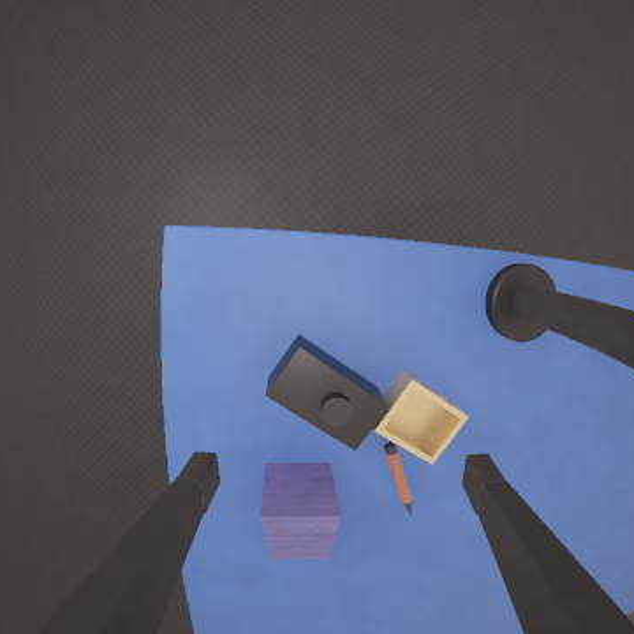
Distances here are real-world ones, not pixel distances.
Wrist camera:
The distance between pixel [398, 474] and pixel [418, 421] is 68 millimetres.
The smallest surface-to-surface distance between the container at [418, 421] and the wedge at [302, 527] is 70 millimetres.
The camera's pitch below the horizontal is 80°.
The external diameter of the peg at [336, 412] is 28 millimetres.
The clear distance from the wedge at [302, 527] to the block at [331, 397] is 49 millimetres.
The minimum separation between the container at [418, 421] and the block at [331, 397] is 12 millimetres.
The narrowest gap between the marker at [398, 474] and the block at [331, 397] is 48 millimetres.
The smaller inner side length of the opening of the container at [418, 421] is 53 millimetres.
